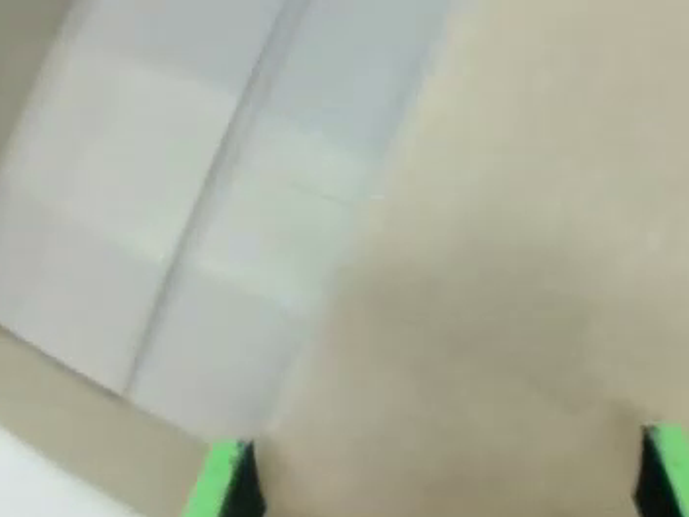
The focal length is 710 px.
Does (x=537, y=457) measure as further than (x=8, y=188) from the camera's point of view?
No

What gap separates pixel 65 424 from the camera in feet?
0.856

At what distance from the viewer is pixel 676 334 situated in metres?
0.164

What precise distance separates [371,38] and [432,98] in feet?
0.541

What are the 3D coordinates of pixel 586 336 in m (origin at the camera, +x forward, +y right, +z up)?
(0.163, 0.058, -0.019)

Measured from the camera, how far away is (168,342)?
0.319 m

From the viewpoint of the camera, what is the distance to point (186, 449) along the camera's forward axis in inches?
11.54

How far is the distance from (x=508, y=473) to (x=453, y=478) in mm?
14

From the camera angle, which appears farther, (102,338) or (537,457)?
(102,338)

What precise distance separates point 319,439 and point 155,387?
0.179 m

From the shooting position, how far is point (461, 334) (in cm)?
16.2

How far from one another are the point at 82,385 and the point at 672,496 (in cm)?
27.8

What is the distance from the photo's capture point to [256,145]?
0.320m

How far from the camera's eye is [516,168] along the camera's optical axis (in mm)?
161

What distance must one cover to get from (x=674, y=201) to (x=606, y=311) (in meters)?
0.033

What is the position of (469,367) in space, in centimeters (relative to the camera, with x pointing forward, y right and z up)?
(16.2, 2.9, -2.6)

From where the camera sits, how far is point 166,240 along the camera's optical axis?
1.065ft

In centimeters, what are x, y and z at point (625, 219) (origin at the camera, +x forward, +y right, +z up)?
(16.3, 6.8, 0.9)

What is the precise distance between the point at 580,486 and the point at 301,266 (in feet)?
0.564

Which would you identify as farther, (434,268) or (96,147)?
(96,147)

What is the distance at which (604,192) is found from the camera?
0.162m
